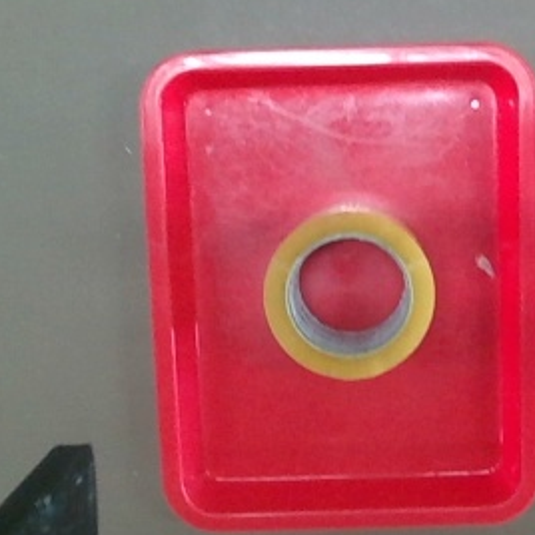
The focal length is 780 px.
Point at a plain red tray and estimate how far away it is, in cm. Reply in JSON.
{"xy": [262, 140], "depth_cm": 54.3}
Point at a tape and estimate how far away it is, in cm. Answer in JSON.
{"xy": [342, 354], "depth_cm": 50.7}
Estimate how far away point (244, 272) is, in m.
0.552
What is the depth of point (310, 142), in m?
0.543
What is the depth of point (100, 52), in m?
0.540
